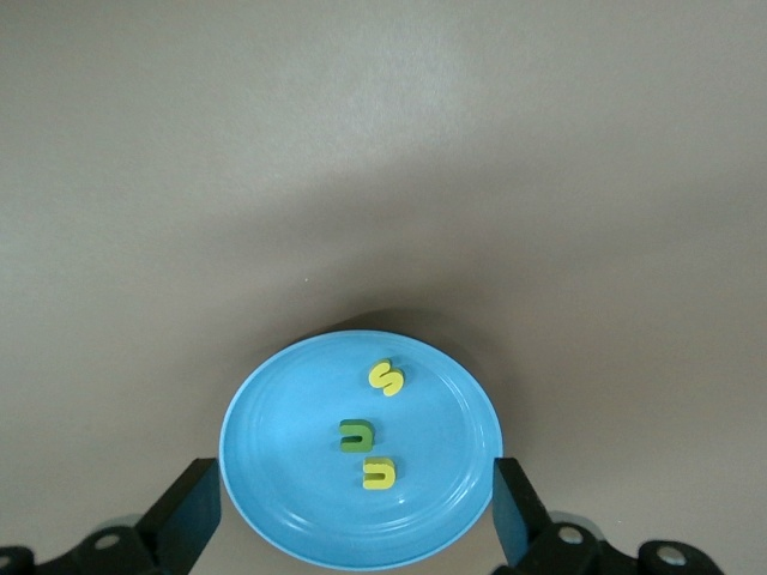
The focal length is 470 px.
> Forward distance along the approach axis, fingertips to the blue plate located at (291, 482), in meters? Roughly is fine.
0.18 meters.
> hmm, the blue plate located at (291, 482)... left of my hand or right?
Left.
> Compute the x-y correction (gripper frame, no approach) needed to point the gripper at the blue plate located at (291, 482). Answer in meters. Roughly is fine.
0.06 meters to the left, 0.10 meters down.
